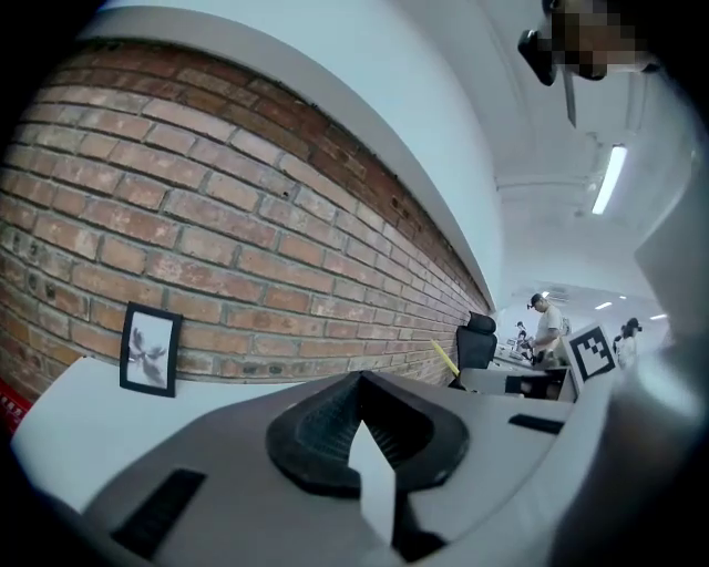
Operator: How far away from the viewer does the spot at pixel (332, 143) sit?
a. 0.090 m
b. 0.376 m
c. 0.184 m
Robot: b. 0.376 m
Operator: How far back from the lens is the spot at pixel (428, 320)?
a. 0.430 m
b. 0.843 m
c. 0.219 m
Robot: b. 0.843 m
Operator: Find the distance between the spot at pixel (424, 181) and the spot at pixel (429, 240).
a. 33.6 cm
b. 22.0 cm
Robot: a. 33.6 cm
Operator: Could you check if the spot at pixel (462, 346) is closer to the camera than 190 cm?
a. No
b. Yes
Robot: b. Yes
